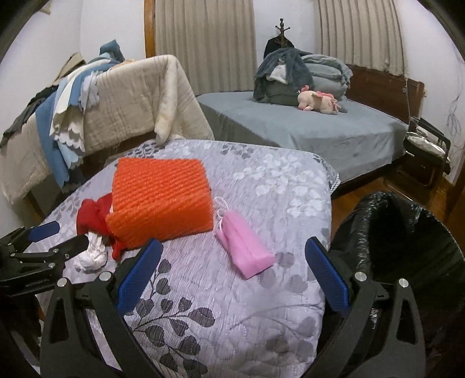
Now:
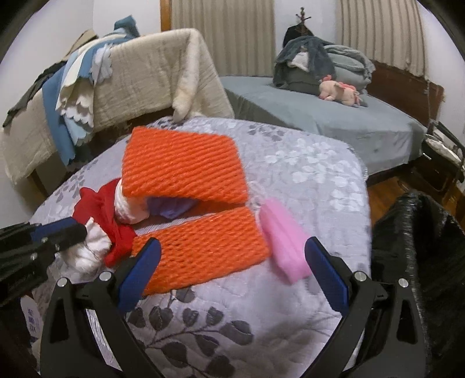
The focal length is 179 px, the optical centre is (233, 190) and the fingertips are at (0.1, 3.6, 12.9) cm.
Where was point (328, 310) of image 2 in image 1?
[280, 301]
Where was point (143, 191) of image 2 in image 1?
[128, 209]
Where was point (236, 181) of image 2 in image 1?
[203, 197]
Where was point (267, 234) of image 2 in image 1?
[227, 239]
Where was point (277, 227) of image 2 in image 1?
[234, 234]
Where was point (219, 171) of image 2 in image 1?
[188, 190]
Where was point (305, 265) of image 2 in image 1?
[255, 263]
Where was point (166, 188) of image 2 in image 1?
[145, 207]
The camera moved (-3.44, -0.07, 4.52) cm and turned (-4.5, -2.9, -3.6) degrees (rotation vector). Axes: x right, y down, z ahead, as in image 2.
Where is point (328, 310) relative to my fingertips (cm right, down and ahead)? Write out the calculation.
Same point in image 1: (280, 301)
Lens distortion: too large to triangulate
Depth by eye ≈ 11.2 cm
Right of the camera ≈ 8.2 cm
Down from the camera ≈ 10.4 cm
From the fingertips = (right, down, depth) − fingertips = (8.2, 10.4, 11.2) − (0.1, 3.6, 12.9) = (8.1, 6.8, -1.7) cm
Between the fingers? no
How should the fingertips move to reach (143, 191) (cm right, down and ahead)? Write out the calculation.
Same point in image 1: (128, 209)
Lens distortion: too large to triangulate
Depth by eye ≈ 15.4 cm
Right of the camera ≈ -8.5 cm
Down from the camera ≈ 0.1 cm
From the fingertips = (right, down, depth) − fingertips = (-8.5, 0.1, 15.4) − (0.1, 3.6, 12.9) = (-8.6, -3.5, 2.5) cm
Between the fingers? no
